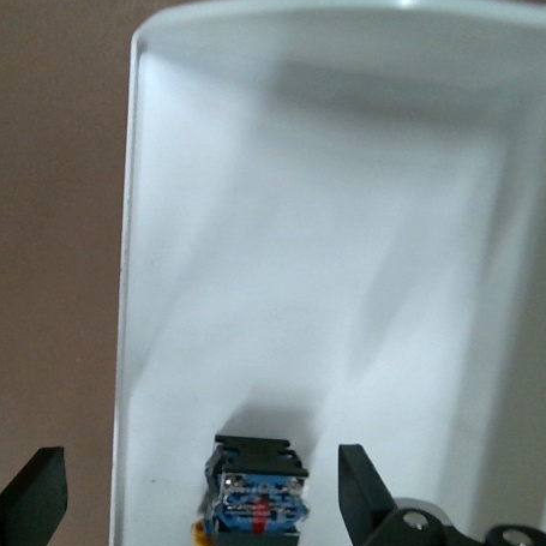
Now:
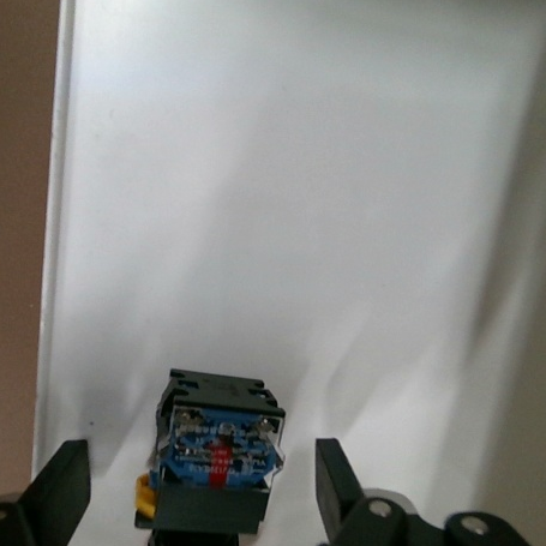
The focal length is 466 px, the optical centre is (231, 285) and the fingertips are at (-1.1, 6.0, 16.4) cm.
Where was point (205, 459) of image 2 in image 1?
[248, 512]
